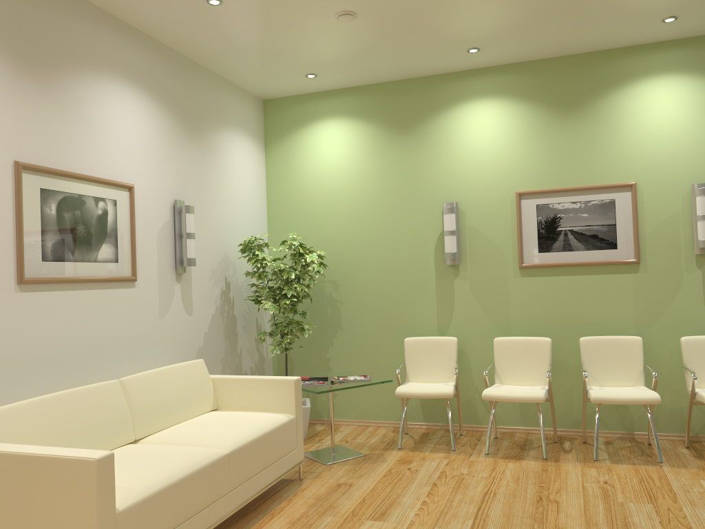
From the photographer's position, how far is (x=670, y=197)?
16.8 feet

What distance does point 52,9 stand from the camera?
376 cm

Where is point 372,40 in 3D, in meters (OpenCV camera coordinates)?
(0.16, -1.80, 4.90)

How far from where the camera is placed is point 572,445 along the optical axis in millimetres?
5033

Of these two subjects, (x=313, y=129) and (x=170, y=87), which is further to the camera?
(x=313, y=129)

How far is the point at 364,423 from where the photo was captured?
5.98 meters

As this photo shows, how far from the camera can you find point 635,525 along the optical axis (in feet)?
11.2

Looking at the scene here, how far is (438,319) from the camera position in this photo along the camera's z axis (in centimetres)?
576

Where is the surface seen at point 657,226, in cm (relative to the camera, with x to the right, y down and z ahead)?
(257, -32, 515)

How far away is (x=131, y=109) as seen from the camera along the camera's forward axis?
442 centimetres

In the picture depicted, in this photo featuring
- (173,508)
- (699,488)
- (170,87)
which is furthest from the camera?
(170,87)

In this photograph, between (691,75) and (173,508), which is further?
(691,75)

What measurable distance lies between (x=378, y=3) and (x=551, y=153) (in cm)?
215

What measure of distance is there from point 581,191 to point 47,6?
4.30 meters

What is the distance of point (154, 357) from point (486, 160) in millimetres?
3353

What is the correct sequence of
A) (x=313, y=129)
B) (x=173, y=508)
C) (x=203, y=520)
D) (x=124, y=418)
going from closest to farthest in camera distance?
(x=173, y=508) < (x=203, y=520) < (x=124, y=418) < (x=313, y=129)

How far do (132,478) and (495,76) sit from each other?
14.8ft

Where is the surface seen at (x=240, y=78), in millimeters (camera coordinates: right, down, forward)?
(-1043, -1737, 5693)

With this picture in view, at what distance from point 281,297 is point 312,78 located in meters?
2.08

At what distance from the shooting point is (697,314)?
16.6 ft

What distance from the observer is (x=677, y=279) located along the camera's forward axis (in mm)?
5103

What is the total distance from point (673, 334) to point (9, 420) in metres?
4.85
